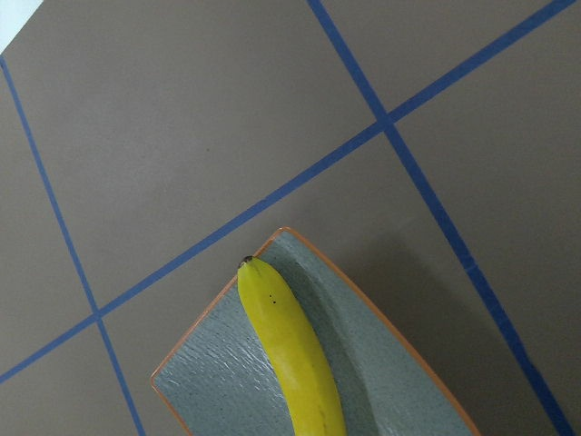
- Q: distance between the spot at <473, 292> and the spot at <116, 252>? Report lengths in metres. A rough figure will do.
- 0.38 m
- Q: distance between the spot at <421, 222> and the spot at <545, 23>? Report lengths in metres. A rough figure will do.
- 0.17 m
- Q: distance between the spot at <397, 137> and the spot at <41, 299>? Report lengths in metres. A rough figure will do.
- 0.49 m
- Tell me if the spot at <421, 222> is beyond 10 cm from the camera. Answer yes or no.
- Yes
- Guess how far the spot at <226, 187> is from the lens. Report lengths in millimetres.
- 429 mm
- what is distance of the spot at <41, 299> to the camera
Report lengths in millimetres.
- 554 mm
